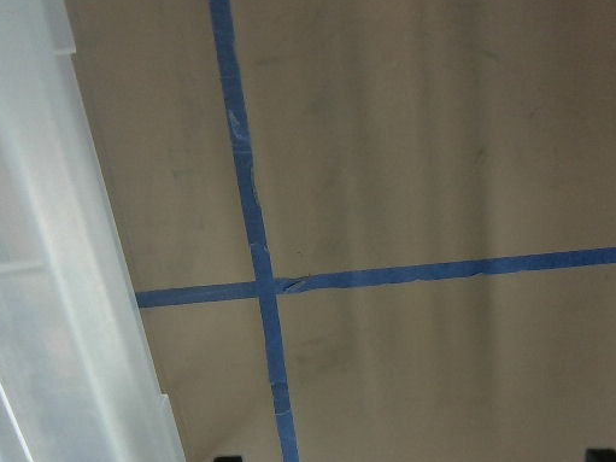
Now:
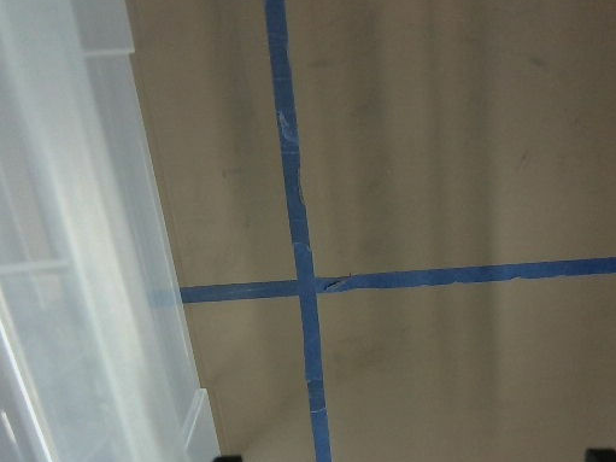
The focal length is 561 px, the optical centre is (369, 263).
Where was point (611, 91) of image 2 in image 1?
[567, 82]
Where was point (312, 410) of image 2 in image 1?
[278, 413]
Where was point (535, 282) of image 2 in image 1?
[497, 278]
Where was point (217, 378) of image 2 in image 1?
[178, 383]
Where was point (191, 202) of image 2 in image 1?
[142, 204]
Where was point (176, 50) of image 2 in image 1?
[119, 49]
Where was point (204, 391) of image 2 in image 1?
[165, 397]
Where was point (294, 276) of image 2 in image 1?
[253, 278]
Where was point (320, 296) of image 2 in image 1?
[279, 297]
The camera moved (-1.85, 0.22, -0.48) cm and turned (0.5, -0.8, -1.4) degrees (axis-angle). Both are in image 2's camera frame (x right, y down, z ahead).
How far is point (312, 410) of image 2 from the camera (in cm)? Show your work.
Match in image 1: (278, 413)
Lens distortion: small
Without the rotation = (278, 413) rotated by (-0.5, 0.8, 1.4) degrees = (282, 416)
Disparity in x = 282 - 312 = -30 px
Pixels from centre = 282 - 369 = -87 px
Depth = (focal length · move right - pixels from centre · move ahead) / disparity = (561 · (-1.85) - (-87) · (-0.48)) / (-30) = (-1037.85 - 41.76) / (-30) = -1079.61 / (-30) = 36.0 cm
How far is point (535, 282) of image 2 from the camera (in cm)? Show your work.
Match in image 1: (497, 278)
Lens distortion: small
Without the rotation = (497, 278) rotated by (-0.5, 0.8, 1.4) degrees = (505, 286)
Disparity in x = 505 - 535 = -30 px
Pixels from centre = 505 - 369 = 136 px
Depth = (focal length · move right - pixels from centre · move ahead) / disparity = (561 · (-1.85) - 136 · (-0.48)) / (-30) = (-1037.85 - (-65.28)) / (-30) = -972.57 / (-30) = 32.4 cm
